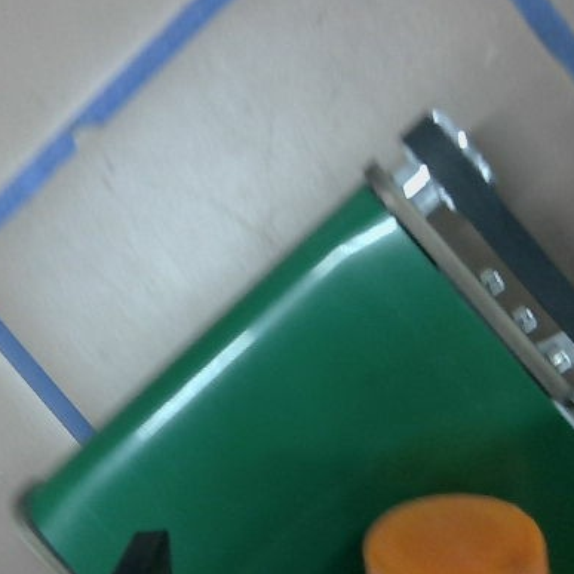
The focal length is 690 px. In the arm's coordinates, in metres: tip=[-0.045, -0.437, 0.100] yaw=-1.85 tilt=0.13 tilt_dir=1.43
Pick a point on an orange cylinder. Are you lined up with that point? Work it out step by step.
Orange cylinder: at (457, 561)
Spot straight below the gripper: (382, 478)
Gap right in the picture ≈ 0.020 m
Gap up in the picture ≈ -0.009 m
Picture right, in the arm's axes = (cos(yaw), sin(yaw)) = (cos(-1.85), sin(-1.85)) = (-0.276, -0.961)
Picture up, in the arm's axes = (-sin(yaw), cos(yaw)) = (0.961, -0.276)
Move = gap right * picture right + gap up * picture up = 0.020 * (-0.276, -0.961) + (-0.009) * (0.961, -0.276) = (-0.014, -0.017) m
New position = tip + move = (-0.045, -0.437) + (-0.014, -0.017) = (-0.059, -0.454) m
Length of the move = sqrt((-0.014)^2 + (-0.017)^2) = 0.022 m
Lined up (within 0.02 m)? 0.022 >= 0.02, so no
